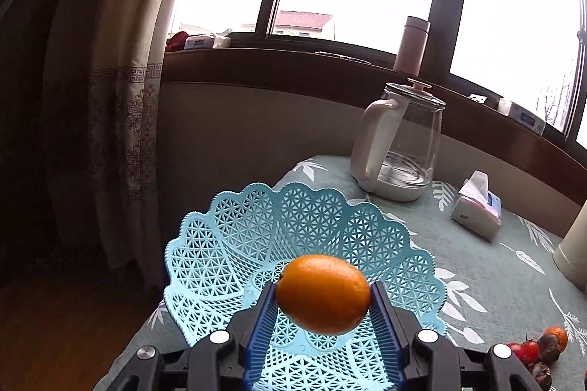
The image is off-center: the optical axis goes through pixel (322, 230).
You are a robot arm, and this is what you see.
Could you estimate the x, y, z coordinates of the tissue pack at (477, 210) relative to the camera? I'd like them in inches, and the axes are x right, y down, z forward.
(10.6, -1.0, 15.1)
